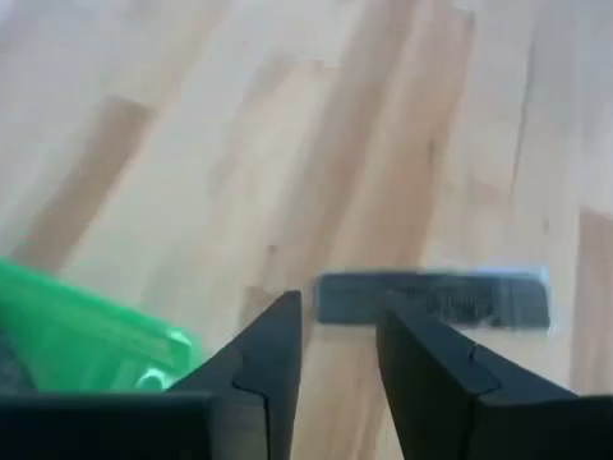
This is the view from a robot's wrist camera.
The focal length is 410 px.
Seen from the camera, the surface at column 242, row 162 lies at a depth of 0.25 m.
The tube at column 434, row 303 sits 0.23 m from the camera.
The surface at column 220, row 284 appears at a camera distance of 0.22 m.
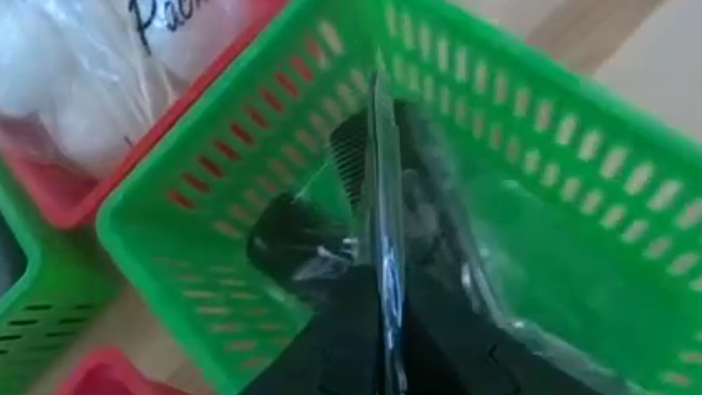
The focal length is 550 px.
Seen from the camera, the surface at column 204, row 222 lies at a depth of 0.18 m.
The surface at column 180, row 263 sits 0.16 m from the camera.
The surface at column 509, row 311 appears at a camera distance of 0.17 m.
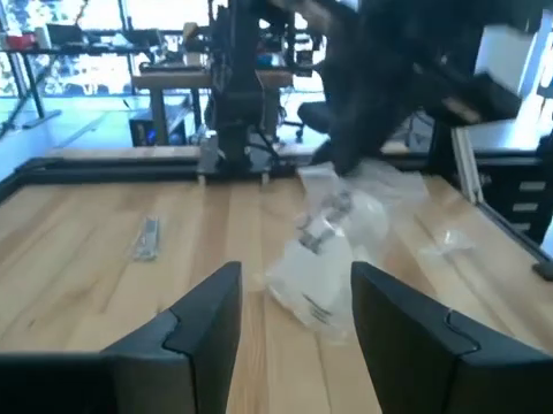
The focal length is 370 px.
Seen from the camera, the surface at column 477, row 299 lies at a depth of 0.37 m.
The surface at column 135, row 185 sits 0.62 m from the camera.
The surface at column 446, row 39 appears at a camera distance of 0.21 m.
